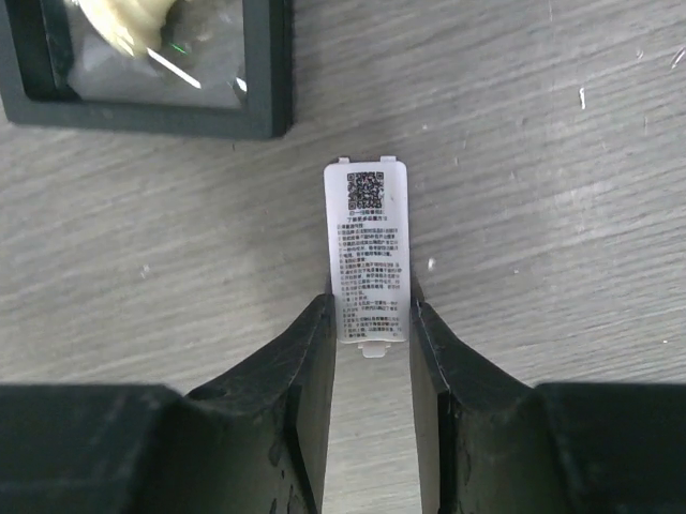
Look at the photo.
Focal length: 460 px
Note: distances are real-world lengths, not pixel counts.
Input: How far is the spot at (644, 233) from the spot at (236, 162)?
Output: 12.5 centimeters
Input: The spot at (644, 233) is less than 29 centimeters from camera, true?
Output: yes
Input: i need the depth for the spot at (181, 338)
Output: 16.7 centimeters
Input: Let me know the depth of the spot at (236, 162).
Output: 14.2 centimeters
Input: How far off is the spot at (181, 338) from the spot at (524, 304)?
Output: 11.8 centimeters
